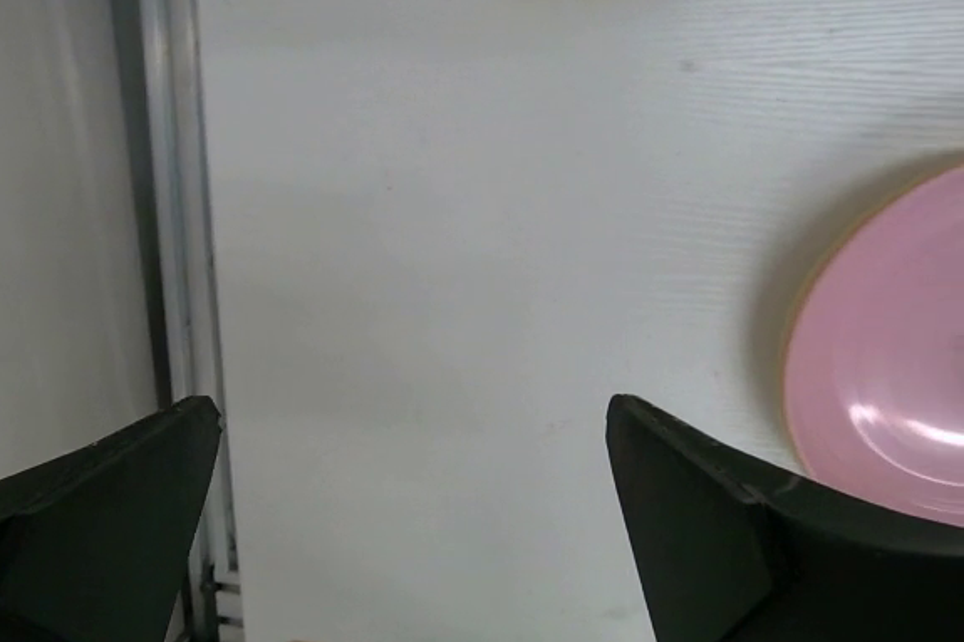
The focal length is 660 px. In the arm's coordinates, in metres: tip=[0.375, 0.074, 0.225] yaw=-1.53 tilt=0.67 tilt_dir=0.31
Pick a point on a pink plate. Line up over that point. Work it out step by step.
Pink plate: pixel (899, 379)
Where the gripper would land: (503, 273)
Gap right in the picture ≈ 0.192 m
Gap up in the picture ≈ -0.044 m
Picture right, in the arm's axes = (cos(yaw), sin(yaw)) = (cos(-1.53), sin(-1.53)) = (0.041, -0.999)
Picture up, in the arm's axes = (-sin(yaw), cos(yaw)) = (0.999, 0.041)
Move = gap right * picture right + gap up * picture up = 0.192 * (0.041, -0.999) + (-0.044) * (0.999, 0.041) = (-0.036, -0.194) m
Goal = tip + move = (0.375, 0.074) + (-0.036, -0.194) = (0.339, -0.120) m
Distance to move = sqrt((-0.036)^2 + (-0.194)^2) = 0.197 m
Already lined up (within 0.02 m)? 0.197 >= 0.02, so no
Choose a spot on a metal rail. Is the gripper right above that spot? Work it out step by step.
Metal rail: pixel (170, 262)
Where the gripper would land: (503, 273)
Gap right in the picture ≈ -0.209 m
Gap up in the picture ≈ 0.000 m
Picture right, in the arm's axes = (cos(yaw), sin(yaw)) = (cos(-1.53), sin(-1.53)) = (0.041, -0.999)
Picture up, in the arm's axes = (-sin(yaw), cos(yaw)) = (0.999, 0.041)
Move = gap right * picture right + gap up * picture up = -0.209 * (0.041, -0.999) + 0.000 * (0.999, 0.041) = (-0.009, 0.209) m
Goal = tip + move = (0.375, 0.074) + (-0.009, 0.209) = (0.366, 0.283) m
Distance to move = sqrt((-0.009)^2 + 0.209^2) = 0.209 m
Lined up (within 0.02 m)? 0.209 >= 0.02, so no
